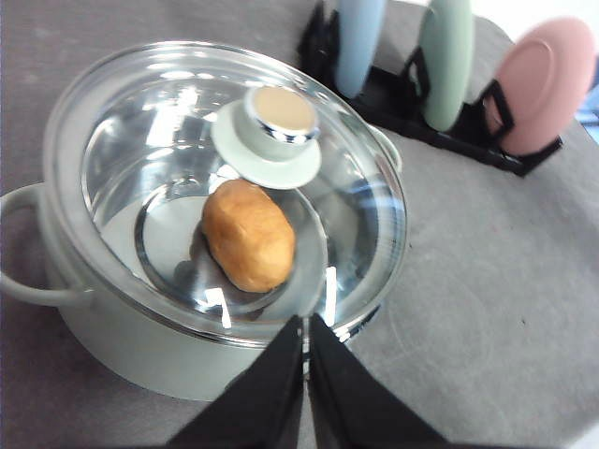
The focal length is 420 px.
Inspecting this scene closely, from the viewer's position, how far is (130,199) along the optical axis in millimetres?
339

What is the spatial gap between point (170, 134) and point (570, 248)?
607mm

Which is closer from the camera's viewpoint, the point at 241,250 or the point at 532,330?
the point at 241,250

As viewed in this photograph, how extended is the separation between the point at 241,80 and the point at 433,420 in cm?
35.3

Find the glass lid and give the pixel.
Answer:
(168, 140)

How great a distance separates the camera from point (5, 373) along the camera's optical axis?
0.291 m

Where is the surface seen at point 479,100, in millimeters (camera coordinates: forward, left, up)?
(718, -282, 207)

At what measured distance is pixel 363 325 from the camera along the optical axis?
0.928ft

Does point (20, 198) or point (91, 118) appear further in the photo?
point (91, 118)

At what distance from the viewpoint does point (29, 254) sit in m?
0.339

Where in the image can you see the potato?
(249,233)

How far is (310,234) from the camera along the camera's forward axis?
40.3 centimetres

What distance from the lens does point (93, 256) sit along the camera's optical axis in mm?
216

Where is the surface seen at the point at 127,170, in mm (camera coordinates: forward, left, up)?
(328, 141, 41)

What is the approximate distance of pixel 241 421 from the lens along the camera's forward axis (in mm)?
74

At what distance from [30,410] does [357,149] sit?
307 millimetres

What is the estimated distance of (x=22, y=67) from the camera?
16.99 inches

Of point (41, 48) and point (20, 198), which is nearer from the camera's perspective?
point (20, 198)

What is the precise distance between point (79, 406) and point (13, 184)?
7.76 inches
